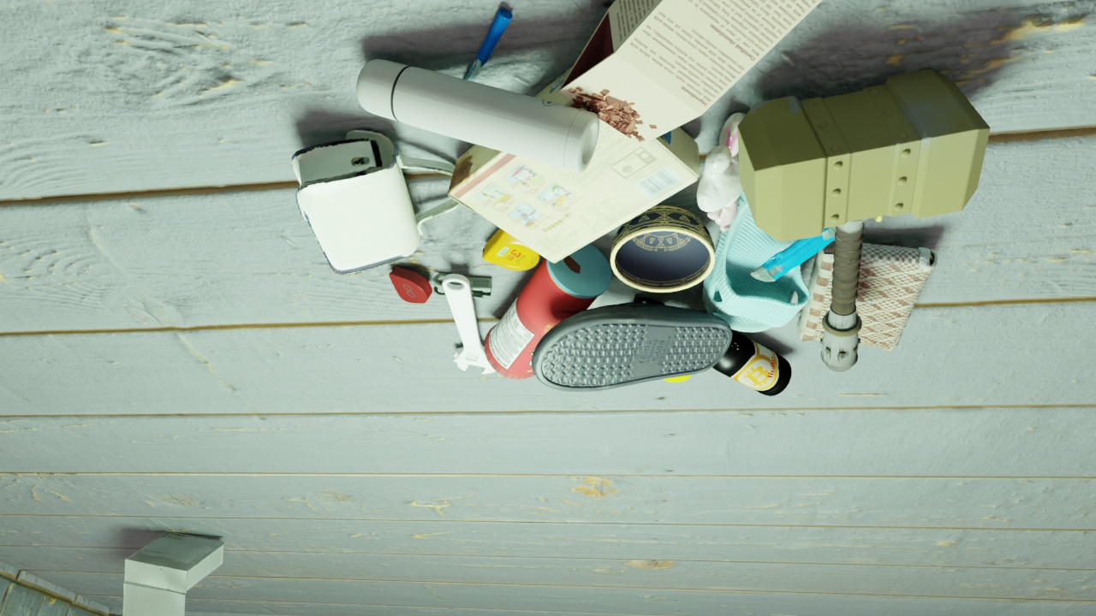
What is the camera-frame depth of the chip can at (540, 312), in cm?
98.5
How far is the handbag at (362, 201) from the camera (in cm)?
85.0
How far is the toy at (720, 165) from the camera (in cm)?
78.1
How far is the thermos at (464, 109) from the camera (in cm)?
70.3
